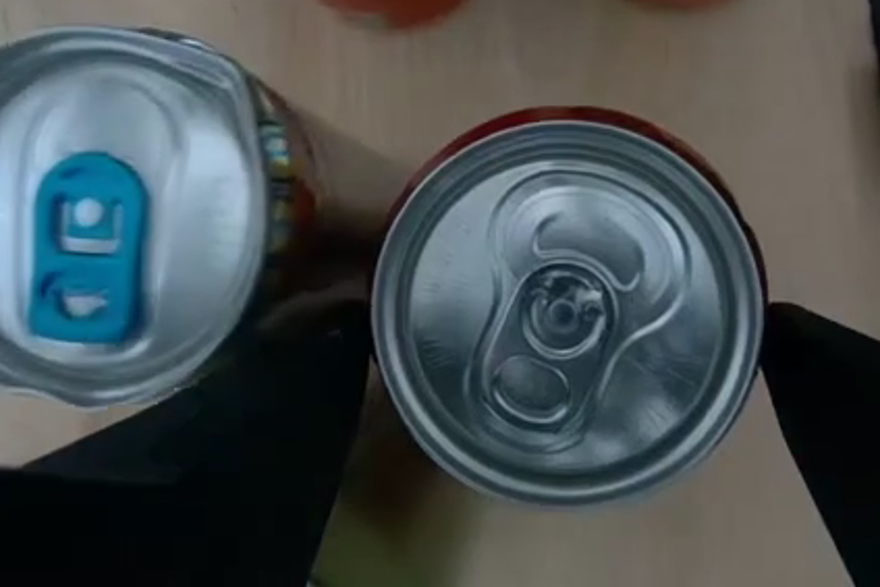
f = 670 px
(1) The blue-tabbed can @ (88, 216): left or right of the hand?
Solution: left
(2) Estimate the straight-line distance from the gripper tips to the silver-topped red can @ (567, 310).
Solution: 0.6 in
